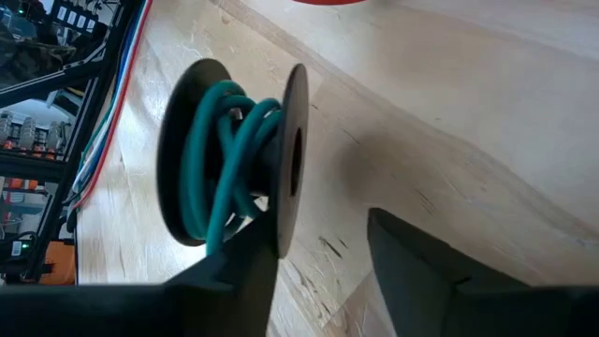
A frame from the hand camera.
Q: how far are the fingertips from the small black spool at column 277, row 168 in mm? Roughly 33 millimetres
